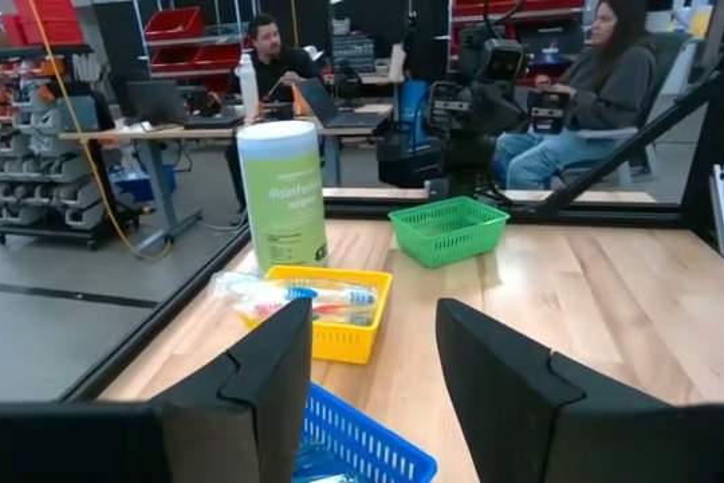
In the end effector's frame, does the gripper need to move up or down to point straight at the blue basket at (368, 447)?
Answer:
down
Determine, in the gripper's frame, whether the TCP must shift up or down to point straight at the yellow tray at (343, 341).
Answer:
down
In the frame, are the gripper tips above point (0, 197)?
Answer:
no
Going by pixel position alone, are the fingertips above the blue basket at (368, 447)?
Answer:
yes
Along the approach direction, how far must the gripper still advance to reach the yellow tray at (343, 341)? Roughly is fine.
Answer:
12 inches
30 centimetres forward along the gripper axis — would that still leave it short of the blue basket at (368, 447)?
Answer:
no
